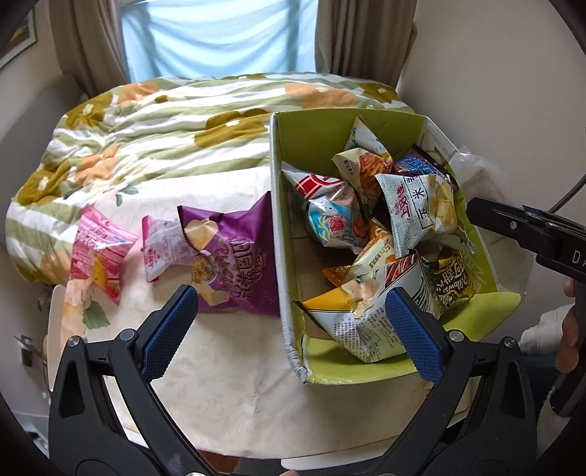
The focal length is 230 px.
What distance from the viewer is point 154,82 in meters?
0.931

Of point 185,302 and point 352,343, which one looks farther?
point 352,343

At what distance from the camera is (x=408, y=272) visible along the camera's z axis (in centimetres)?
17.7

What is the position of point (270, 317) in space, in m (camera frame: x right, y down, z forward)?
(-0.028, 0.118, 0.262)

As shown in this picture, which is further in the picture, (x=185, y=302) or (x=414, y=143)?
(x=414, y=143)

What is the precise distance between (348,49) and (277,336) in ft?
4.780

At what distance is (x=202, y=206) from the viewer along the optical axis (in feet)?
1.177

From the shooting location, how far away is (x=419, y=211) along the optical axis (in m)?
0.219

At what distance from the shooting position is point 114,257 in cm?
25.2

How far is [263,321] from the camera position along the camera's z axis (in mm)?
260

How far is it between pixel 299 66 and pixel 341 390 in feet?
5.113

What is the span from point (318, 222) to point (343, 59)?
1345mm

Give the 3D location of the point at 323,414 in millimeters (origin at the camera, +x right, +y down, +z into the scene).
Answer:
(40, 245, 207)

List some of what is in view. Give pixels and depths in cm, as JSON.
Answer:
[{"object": "purple chip bag", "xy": [234, 256], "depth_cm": 21.9}]

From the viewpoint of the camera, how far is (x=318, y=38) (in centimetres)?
98.2

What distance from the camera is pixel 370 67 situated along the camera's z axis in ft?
3.683

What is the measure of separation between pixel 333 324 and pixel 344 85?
1.191 metres

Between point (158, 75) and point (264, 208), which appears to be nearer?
point (264, 208)
